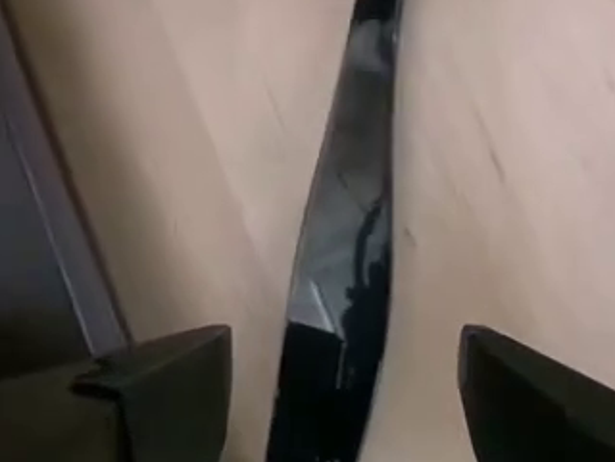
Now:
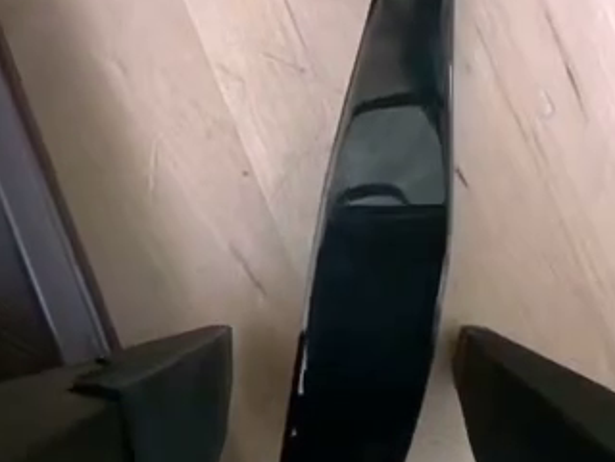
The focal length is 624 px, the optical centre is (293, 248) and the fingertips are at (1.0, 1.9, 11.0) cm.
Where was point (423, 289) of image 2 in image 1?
[374, 323]
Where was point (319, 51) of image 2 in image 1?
[297, 141]
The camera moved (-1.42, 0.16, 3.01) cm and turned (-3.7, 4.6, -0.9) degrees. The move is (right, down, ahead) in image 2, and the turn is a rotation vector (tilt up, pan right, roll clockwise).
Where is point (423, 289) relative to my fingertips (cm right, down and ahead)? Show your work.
Same point in image 1: (374, 323)
Lens distortion: small
With the camera's turn undone = (374, 323) rotated by (3.7, -4.6, 0.9) degrees = (322, 283)
Shift in x = 322 - 423 = -101 px
Pixels from centre = 322 - 293 = 29 px
Depth = (focal length × move right - pixels from centre × move ahead) / shift = (624 × (-1.42) - 29 × 3.01) / (-101) = (-886.08 - 87.29) / (-101) = -973.37 / (-101) = 9.6 cm
Right of the camera = (x - centre x) × depth / focal length = (423 - 293) × 9.6 / 624 = 2.0 cm
Down from the camera = (y - centre y) × depth / focal length = (289 - 248) × 9.6 / 624 = 0.6 cm
Offset = (right, down, depth) - fingertips = (2.0, 0.6, 9.6) - (1.0, 1.9, 11.0) = (1.0, -1.3, -1.4) cm
Between the fingers? maybe
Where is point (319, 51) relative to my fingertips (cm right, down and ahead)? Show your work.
Same point in image 1: (297, 141)
Lens distortion: small
With the camera's turn undone = (297, 141) rotated by (3.7, -4.6, 0.9) degrees = (249, 98)
Shift in x = 249 - 319 = -70 px
Pixels from centre = 249 - 293 = -44 px
Depth = (focal length × move right - pixels from centre × move ahead) / shift = (624 × (-1.42) - (-44) × 3.01) / (-70) = (-886.08 - (-132.44)) / (-70) = -753.64 / (-70) = 10.8 cm
Right of the camera = (x - centre x) × depth / focal length = (319 - 293) × 10.8 / 624 = 0.5 cm
Down from the camera = (y - centre y) × depth / focal length = (51 - 248) × 10.8 / 624 = -3.4 cm
Offset = (right, down, depth) - fingertips = (0.5, -3.4, 10.8) - (1.0, 1.9, 11.0) = (-0.5, -5.3, -0.2) cm
Between the fingers? no
